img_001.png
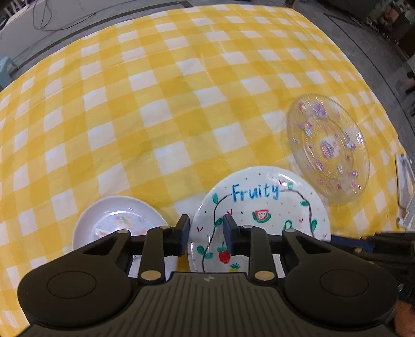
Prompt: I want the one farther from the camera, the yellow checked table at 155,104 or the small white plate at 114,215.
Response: yellow checked table

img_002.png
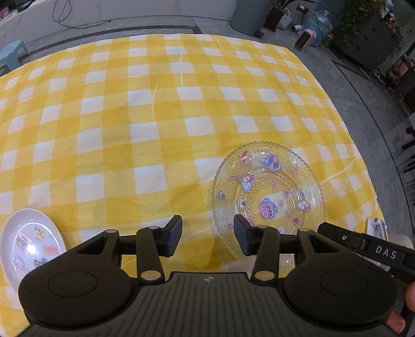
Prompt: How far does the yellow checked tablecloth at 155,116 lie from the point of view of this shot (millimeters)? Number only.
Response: 220

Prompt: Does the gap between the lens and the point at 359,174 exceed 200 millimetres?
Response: yes

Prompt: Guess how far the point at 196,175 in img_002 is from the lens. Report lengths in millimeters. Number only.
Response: 205

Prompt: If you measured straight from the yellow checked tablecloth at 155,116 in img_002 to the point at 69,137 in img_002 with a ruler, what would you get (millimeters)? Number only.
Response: 109

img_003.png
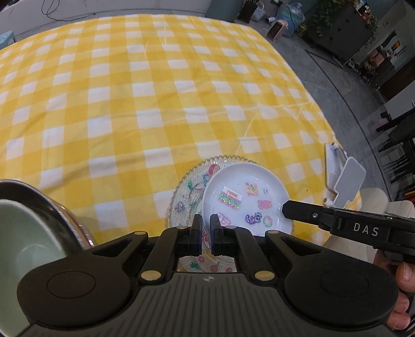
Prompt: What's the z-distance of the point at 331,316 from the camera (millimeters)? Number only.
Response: 34

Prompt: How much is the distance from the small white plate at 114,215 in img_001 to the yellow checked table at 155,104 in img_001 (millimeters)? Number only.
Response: 127

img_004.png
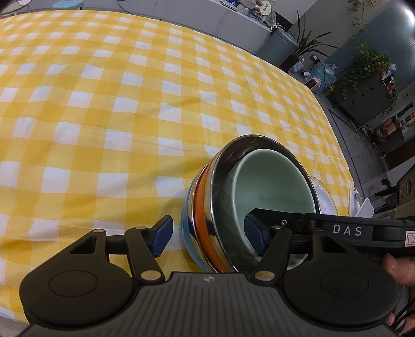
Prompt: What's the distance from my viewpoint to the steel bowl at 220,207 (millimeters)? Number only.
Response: 120

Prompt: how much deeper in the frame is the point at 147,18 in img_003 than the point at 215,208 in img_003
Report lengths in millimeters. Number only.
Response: 156

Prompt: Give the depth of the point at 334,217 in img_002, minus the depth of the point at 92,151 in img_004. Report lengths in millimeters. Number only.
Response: 50

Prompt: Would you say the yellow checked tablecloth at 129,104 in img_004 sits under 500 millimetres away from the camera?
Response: yes

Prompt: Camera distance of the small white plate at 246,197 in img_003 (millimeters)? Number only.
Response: 189

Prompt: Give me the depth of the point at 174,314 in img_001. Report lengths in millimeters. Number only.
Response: 42

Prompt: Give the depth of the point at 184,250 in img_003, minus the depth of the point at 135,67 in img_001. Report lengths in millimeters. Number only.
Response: -118

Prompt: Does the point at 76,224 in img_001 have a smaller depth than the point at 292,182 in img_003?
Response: yes

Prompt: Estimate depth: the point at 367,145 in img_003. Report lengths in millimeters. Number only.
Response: 1464

